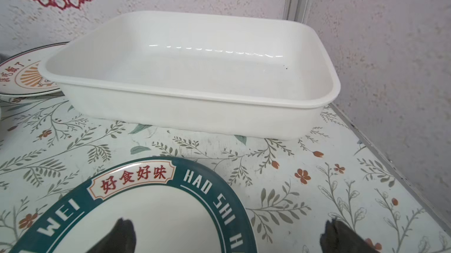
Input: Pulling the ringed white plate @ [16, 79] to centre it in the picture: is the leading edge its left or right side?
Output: Right
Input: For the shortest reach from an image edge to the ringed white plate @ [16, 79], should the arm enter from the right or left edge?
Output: Left
